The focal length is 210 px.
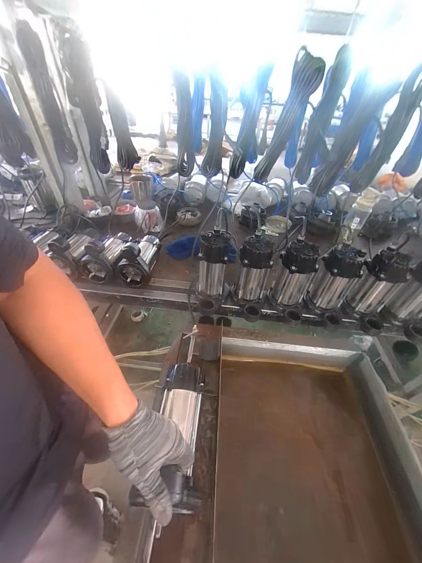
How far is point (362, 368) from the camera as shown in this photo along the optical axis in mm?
637

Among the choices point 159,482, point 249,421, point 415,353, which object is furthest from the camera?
point 415,353

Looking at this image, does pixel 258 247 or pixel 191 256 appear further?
pixel 191 256

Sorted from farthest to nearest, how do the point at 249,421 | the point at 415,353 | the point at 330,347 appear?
the point at 415,353 → the point at 330,347 → the point at 249,421

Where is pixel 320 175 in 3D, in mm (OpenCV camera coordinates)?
(384, -371, 747)

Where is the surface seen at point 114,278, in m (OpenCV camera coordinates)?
(-0.357, -0.012, 0.789)

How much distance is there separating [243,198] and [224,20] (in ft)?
2.695

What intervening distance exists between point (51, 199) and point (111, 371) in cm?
133.9

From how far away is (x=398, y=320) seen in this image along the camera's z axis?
2.240 ft

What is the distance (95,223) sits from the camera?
0.998 m

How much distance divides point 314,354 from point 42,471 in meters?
0.669

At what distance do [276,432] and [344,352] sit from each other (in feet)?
1.013

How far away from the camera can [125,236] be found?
2.903ft

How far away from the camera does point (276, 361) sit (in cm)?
71.6

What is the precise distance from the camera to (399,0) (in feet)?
1.932

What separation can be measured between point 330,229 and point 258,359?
2.605 ft

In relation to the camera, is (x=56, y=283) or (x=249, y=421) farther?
(x=249, y=421)

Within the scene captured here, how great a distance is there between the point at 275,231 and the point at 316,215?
236 millimetres

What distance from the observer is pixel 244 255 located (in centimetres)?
61.0

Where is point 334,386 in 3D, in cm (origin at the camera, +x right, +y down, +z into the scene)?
(40.4, 34.4, 69.8)

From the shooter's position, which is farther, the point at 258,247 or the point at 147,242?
the point at 147,242

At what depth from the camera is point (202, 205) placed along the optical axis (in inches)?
49.56

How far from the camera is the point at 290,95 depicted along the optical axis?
0.607m
